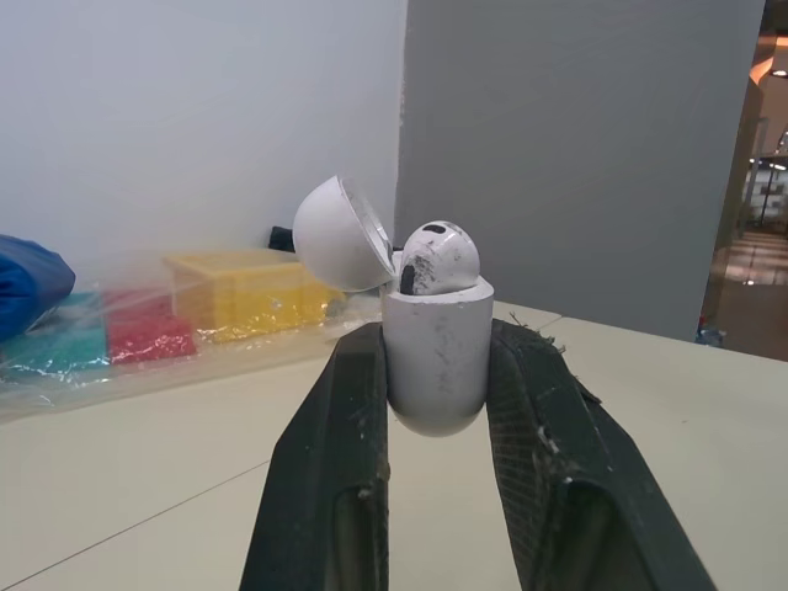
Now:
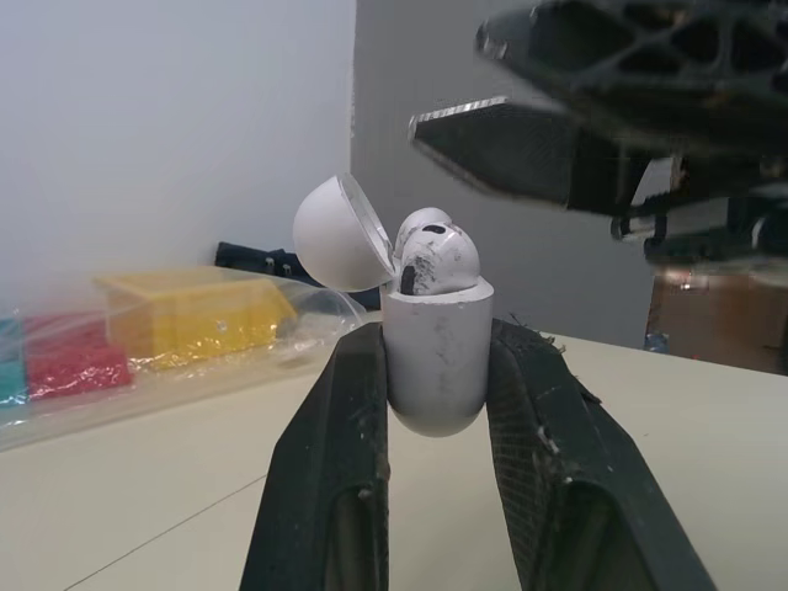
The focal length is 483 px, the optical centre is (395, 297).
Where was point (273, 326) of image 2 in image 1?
[324, 306]
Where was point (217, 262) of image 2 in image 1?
[271, 245]
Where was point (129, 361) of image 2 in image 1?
[196, 332]
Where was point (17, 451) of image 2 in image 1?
[104, 404]
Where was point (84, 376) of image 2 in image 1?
[158, 343]
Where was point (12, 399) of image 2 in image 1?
[99, 360]
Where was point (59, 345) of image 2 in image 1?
[135, 315]
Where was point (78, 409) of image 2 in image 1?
[152, 372]
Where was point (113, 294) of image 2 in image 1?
[181, 271]
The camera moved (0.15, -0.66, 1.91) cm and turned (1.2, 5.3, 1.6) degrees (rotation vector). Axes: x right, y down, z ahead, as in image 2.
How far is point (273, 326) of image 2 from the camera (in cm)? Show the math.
Same point in image 1: (324, 306)
Lens distortion: small
Without the rotation = (324, 306) rotated by (-1.2, -5.3, -1.6) degrees = (278, 319)
Shift in y = 319 − 326 = -7 px, too small to triangulate
Estimated depth ≈ 50.2 cm
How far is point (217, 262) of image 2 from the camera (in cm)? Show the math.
Same point in image 1: (271, 245)
Lens distortion: small
Without the rotation = (271, 245) rotated by (-1.2, -5.3, -1.6) degrees = (221, 258)
Shift in x = 221 − 217 = 4 px, too small to triangulate
Estimated depth ≈ 66.7 cm
